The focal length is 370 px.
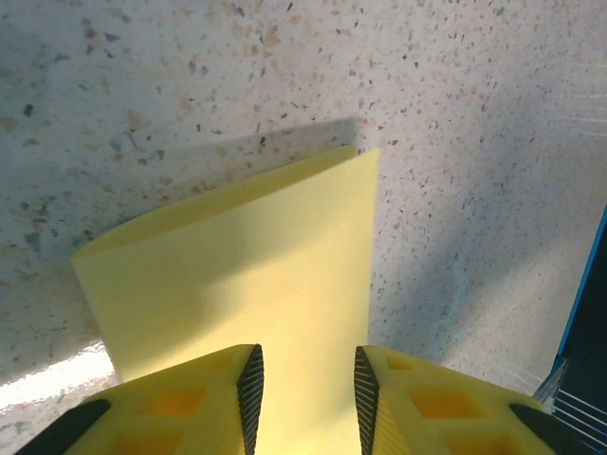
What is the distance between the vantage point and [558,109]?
0.264 meters

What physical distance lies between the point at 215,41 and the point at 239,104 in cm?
1.7

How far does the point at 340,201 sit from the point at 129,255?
0.075 m

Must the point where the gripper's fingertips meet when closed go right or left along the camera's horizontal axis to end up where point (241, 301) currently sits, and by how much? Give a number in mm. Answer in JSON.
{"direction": "left", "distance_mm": 22}

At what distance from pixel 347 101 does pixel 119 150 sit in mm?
76

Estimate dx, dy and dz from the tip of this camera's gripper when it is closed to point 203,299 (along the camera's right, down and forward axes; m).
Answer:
(-0.032, -0.012, 0.019)

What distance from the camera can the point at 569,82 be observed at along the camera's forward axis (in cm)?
26.2

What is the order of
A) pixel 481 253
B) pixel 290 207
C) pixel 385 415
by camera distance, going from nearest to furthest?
pixel 385 415, pixel 290 207, pixel 481 253

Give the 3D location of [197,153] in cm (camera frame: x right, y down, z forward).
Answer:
(-2.8, -2.0, 9.8)

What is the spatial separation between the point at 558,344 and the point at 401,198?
527 mm

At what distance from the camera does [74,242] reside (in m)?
0.085

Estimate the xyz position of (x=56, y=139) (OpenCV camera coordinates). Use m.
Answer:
(-0.052, -0.018, 0.077)

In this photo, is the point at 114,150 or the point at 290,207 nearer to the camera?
the point at 114,150

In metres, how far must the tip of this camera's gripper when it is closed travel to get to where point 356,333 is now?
0.085

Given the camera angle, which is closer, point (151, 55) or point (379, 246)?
point (151, 55)

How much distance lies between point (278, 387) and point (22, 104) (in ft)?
0.411

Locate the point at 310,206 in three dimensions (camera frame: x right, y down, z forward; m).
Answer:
(0.002, -0.007, 0.128)

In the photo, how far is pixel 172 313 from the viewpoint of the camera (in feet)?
0.349

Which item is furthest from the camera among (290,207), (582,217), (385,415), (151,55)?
(582,217)

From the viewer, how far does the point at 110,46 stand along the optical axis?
0.258 ft

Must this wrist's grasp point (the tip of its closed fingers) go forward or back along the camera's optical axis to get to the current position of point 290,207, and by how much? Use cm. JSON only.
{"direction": "forward", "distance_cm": 2.9}

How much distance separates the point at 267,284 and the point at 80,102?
0.248ft

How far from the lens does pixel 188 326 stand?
0.366 feet

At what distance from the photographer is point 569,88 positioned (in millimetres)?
266

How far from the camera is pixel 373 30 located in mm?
126

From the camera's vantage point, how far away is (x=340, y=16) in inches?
4.54

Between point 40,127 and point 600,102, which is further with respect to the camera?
point 600,102
